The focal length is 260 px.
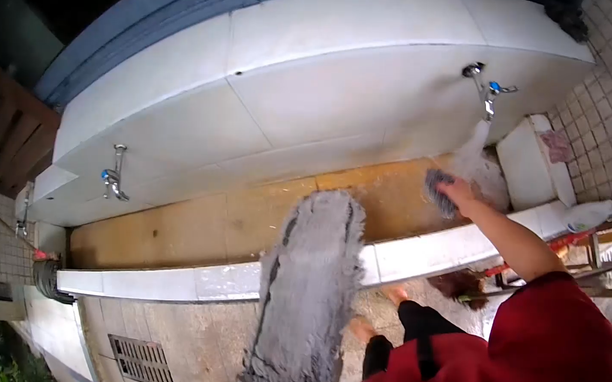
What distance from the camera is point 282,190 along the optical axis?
881 millimetres

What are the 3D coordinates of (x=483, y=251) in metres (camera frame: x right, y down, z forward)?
(0.406, 0.142, 0.498)

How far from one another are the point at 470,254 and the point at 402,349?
0.27 m

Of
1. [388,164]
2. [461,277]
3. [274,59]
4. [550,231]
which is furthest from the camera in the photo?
[461,277]

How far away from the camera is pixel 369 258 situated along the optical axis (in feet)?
1.76

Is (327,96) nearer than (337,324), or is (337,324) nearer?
(337,324)

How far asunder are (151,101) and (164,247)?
27.58 inches

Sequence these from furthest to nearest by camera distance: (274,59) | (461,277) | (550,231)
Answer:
1. (461,277)
2. (550,231)
3. (274,59)

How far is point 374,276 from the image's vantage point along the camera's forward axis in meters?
0.52

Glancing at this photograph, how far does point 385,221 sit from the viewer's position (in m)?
0.84

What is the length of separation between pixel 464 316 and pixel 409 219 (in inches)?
30.86

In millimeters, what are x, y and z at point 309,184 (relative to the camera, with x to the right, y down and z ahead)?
(12, -21, 899)

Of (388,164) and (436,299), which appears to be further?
(436,299)

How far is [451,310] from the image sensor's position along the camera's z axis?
3.601 feet

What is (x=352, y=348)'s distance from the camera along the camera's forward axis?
3.756 ft

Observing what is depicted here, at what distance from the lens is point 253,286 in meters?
0.57

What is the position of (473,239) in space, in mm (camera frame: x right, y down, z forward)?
(382, 113, 513)

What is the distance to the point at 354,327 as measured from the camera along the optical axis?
3.839 ft

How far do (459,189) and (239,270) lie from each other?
524 millimetres

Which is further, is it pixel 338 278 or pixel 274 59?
pixel 338 278

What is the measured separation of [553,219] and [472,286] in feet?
2.31

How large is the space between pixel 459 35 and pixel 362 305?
3.930 feet

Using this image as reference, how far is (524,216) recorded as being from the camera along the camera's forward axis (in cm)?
51.7
